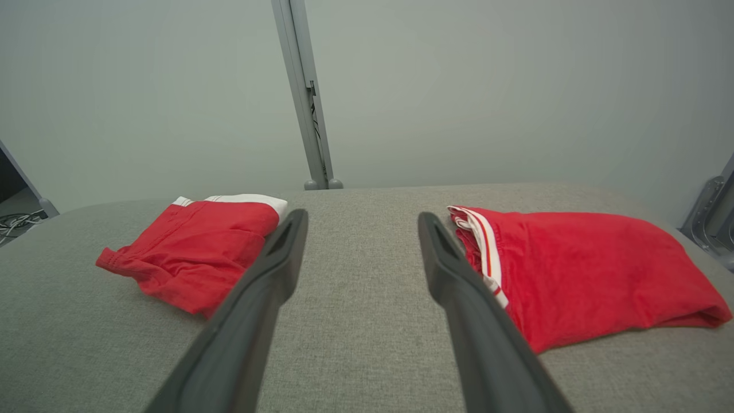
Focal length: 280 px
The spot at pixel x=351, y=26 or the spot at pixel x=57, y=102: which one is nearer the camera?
The spot at pixel x=351, y=26.
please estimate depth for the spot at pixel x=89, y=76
69.4 cm.
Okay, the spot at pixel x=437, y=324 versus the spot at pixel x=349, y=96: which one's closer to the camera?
The spot at pixel x=437, y=324.
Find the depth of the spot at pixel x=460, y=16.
54.7 cm.
